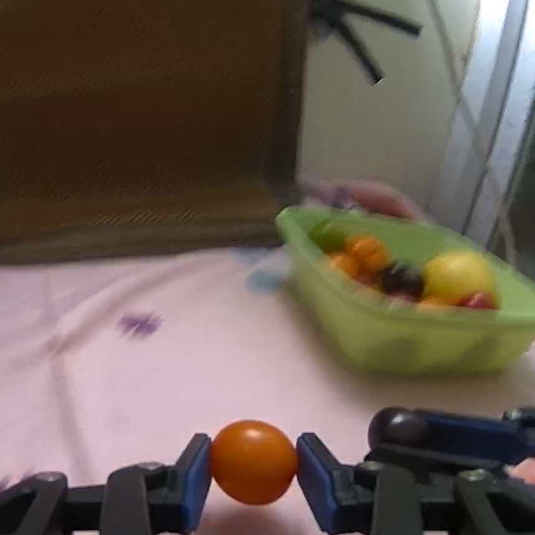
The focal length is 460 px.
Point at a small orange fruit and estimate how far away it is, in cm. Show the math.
Location: (253, 461)
Opposite edges: (254, 420), (254, 505)
Span in the image = 505 - 420 = 85 px
Physical span ~ 2.8 cm
Depth = focal length * physical span / span in the image = 460 * 2.8 / 85 = 15.2 cm
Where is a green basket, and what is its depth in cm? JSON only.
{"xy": [405, 345], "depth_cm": 24.2}
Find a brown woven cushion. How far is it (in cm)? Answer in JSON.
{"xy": [101, 90], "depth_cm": 34.0}
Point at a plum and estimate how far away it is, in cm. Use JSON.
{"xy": [396, 424], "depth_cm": 17.0}
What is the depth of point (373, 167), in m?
0.55
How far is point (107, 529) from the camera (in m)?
0.08
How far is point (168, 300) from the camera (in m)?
0.30
